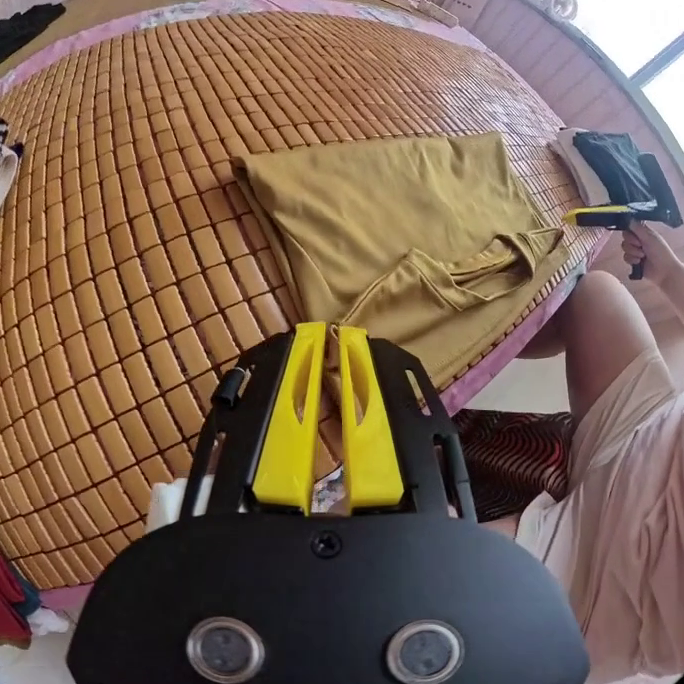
**Tell me the distance from the viewpoint to the bamboo mat seen at 155,165. I need it in m. Roughly is fine.**
Close to 0.22 m.

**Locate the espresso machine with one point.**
I don't see any espresso machine in this image.

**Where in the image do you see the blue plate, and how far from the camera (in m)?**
I can't tell, because I don't see any blue plate.

**Find the distance between pixel 545,248 and the camera. I need it in m. Roughly is fine.**
Depth: 0.38 m.

